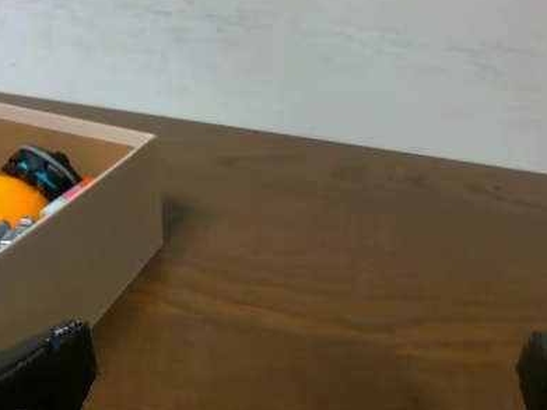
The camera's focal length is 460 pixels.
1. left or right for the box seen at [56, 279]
Left.
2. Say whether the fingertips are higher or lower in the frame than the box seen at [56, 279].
Lower.
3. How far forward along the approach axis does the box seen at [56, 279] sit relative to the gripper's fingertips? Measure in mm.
140 mm.
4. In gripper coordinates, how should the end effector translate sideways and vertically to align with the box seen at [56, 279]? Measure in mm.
140 mm to the left; 78 mm down.
